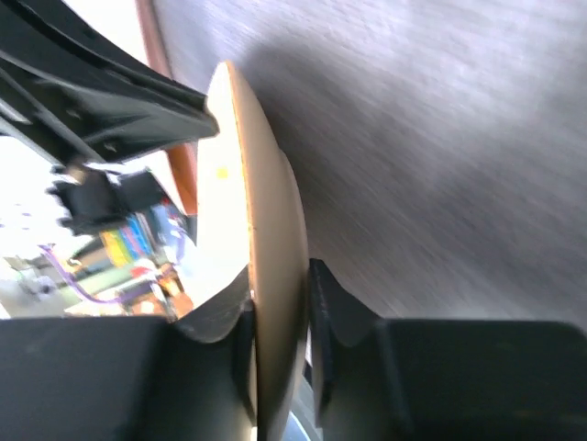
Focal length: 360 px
1. camera-to-spot at (371, 258) minus camera-to-spot at (518, 108), in cm?
7.4
2. camera-to-spot at (93, 79) minus camera-to-spot at (314, 302), in cm?
8.8
3. Which has more distance from the camera: the spot at (4, 103) or the spot at (525, 157)?
spot at (4, 103)
